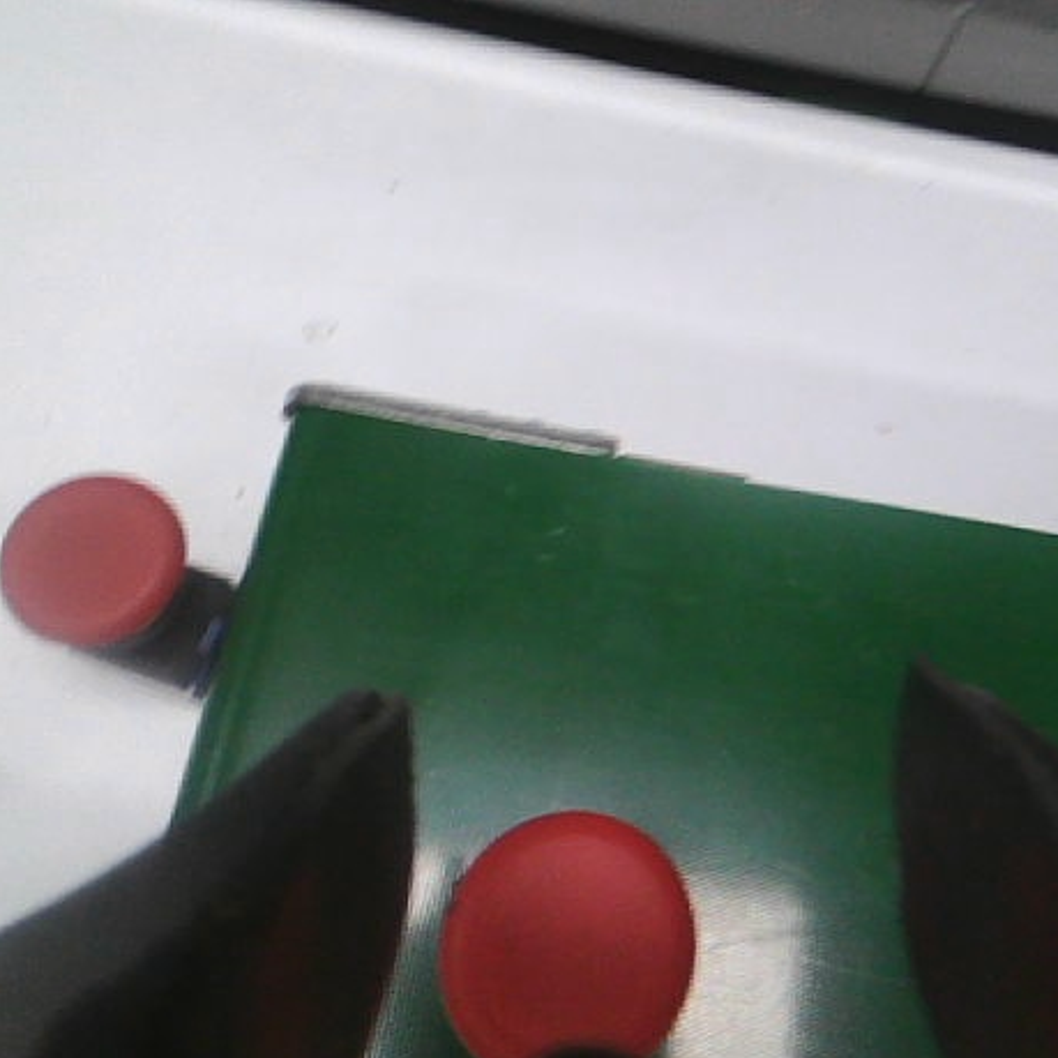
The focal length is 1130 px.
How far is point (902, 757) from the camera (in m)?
0.126
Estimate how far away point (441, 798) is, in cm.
24.1
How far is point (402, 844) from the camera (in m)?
0.111
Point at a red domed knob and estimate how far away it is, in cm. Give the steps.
Pixel: (568, 932)
Edge pixels: (440, 963), (692, 920)
Apparent size = √((692 − 440)² + (963 − 920)²) = 256 px
Real size ≈ 4.1 cm
Distance = focal length × real size / apparent size = 1130 × 4.1 / 256 = 18.1 cm
